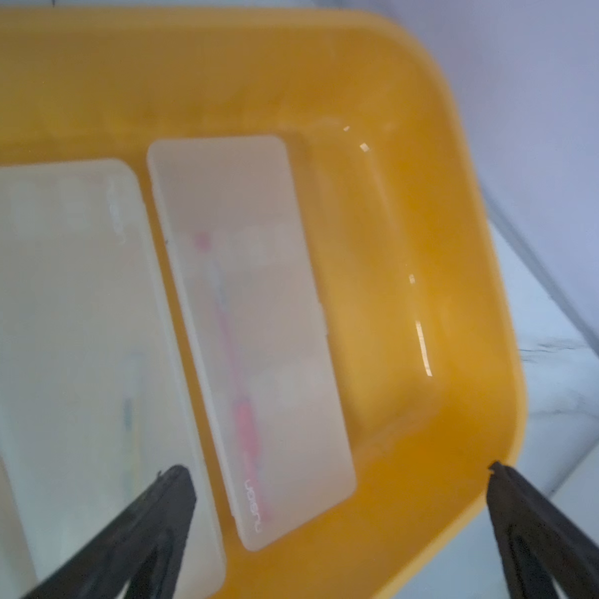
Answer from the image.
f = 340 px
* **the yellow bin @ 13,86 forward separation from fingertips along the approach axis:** 7.6 cm.
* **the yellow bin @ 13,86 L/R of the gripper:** Left.
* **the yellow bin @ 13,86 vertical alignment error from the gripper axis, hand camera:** 9.6 cm up.
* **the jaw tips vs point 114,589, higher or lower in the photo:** Higher.
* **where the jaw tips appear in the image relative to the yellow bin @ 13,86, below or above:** Below.
